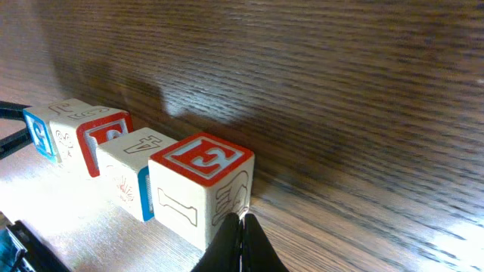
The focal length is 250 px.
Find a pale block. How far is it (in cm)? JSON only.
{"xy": [200, 168], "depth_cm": 8.9}
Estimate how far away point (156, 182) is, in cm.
9.7
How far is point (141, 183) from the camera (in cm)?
10.4
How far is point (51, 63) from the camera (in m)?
0.182
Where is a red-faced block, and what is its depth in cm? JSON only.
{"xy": [94, 125], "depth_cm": 12.7}
